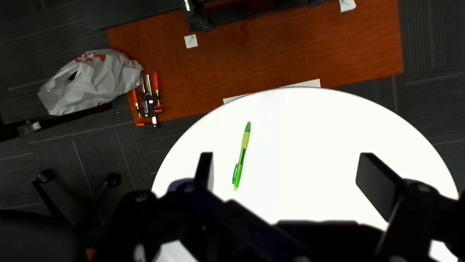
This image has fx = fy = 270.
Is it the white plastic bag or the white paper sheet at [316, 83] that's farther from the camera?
The white paper sheet.
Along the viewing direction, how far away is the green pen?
0.508 metres.
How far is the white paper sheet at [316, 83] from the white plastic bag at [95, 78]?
0.909 metres.
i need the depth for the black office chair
0.973 metres.
